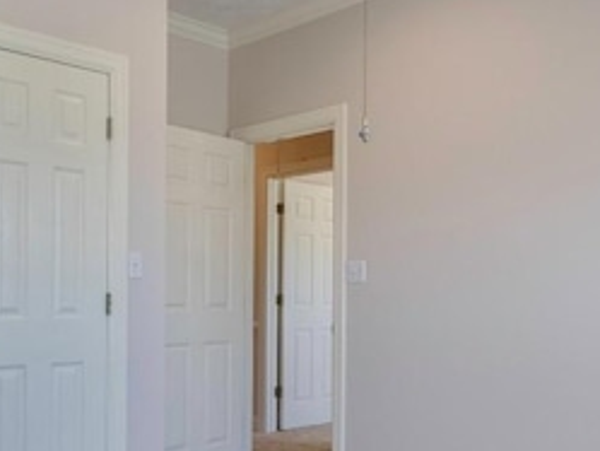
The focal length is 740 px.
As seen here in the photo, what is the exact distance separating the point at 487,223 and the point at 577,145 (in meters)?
0.51

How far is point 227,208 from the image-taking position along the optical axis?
4.53m

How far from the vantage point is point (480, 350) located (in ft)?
11.1

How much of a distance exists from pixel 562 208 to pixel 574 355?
2.02 feet

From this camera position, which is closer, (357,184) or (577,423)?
(577,423)

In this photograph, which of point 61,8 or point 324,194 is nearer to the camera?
point 61,8

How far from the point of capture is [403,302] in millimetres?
3714

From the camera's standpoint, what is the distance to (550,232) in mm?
3199

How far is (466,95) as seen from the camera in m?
3.56

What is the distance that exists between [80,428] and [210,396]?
1421 mm

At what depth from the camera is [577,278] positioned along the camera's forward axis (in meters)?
3.10

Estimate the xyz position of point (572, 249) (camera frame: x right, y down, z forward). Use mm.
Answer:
(1128, 111, 3124)

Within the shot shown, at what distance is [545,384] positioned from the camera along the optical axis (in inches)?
124

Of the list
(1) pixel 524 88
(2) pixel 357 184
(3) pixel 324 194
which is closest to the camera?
(1) pixel 524 88

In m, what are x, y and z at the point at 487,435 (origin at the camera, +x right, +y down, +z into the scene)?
(0.85, 0.96, 3.33)

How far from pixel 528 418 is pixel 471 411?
289 millimetres

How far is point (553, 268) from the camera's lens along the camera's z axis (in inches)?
125

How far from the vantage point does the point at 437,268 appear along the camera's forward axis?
3.59 meters

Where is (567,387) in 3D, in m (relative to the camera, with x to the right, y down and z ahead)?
(1.11, 0.68, 3.09)

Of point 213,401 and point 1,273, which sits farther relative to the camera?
point 213,401

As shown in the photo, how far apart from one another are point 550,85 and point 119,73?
72.2 inches

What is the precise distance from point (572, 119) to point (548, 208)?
38 cm

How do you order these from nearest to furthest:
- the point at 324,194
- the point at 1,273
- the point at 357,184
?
the point at 1,273
the point at 357,184
the point at 324,194
